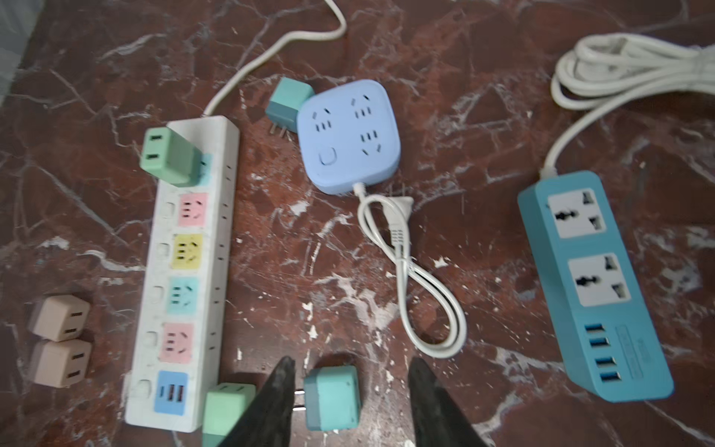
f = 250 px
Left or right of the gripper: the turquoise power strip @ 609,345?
right
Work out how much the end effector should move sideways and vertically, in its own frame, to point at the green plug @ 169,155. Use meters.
left: 0.165 m, up: 0.035 m
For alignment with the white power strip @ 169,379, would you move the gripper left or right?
left
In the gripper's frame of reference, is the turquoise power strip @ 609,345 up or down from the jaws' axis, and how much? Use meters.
down: 0.069 m
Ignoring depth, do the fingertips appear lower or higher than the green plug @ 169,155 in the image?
lower
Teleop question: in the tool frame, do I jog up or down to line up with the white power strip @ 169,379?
down
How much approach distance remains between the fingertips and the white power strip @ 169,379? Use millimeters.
95 mm
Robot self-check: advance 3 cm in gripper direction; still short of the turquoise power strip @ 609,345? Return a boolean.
true
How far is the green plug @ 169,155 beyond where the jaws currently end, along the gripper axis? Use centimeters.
18.1 cm
